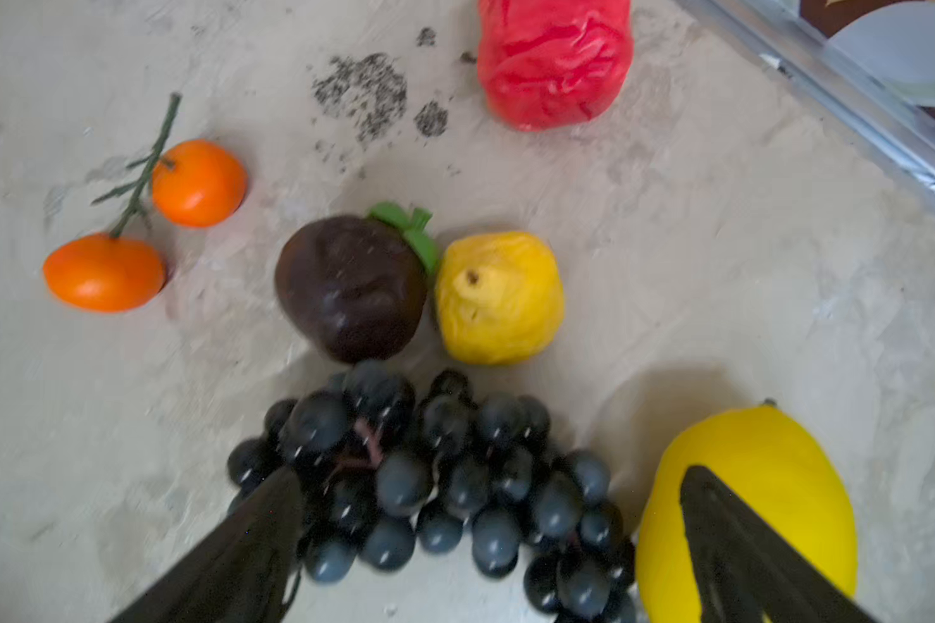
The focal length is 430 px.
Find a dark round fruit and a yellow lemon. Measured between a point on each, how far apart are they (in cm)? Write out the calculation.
Dark round fruit: pixel (389, 544), depth ≈ 14.8 cm
Yellow lemon: pixel (498, 291), depth ≈ 15.1 cm
Difference across the image ≈ 9.0 cm
Depth difference = 15.1 - 14.8 = 0.3 cm
Total distance = √(difference across the image² + depth difference²) = √(9.0² + 0.3²) = 9.0 cm
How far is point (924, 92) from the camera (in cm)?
24.3
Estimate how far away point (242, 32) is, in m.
0.259
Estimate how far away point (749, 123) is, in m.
0.213
